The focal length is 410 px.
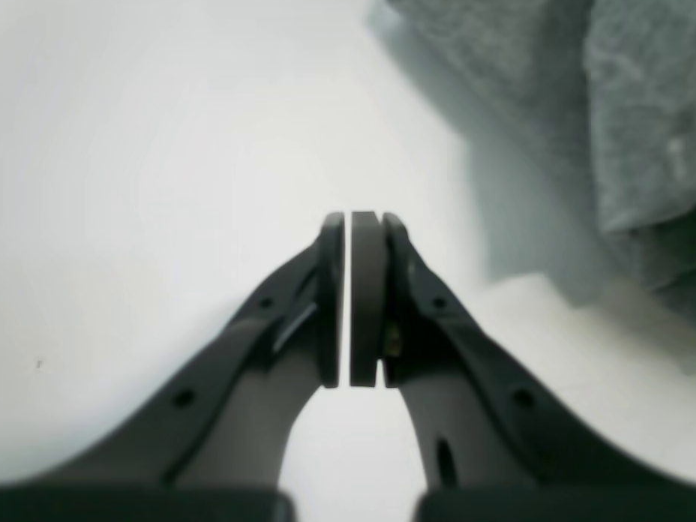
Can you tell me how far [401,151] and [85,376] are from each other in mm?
161

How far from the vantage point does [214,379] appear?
66mm

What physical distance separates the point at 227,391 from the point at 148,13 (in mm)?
195

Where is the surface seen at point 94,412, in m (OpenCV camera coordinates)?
(-0.104, 0.062, 0.169)

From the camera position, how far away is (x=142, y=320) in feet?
0.561

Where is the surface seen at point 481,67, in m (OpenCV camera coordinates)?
(0.049, -0.071, 0.148)

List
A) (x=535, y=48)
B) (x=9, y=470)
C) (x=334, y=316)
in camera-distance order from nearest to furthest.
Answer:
(x=334, y=316) → (x=535, y=48) → (x=9, y=470)

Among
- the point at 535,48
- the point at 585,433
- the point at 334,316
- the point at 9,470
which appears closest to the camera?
the point at 585,433

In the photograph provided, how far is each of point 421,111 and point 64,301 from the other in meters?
0.172

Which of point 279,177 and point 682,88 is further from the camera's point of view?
point 279,177

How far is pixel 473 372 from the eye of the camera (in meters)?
0.066

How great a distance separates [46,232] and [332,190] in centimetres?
12.8

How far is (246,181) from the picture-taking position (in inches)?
6.79

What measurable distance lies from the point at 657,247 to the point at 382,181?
0.317 feet

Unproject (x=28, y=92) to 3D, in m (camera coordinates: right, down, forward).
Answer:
(-0.147, -0.078, 0.191)

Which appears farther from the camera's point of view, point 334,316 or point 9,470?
point 9,470

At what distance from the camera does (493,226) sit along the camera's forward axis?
0.159m

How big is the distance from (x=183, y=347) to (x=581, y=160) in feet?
0.545

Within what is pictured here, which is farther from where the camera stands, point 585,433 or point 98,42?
point 98,42

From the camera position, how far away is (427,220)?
0.162m

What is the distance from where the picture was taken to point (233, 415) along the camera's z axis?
6.4cm

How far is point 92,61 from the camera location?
0.617 feet

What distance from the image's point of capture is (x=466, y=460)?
0.069 metres
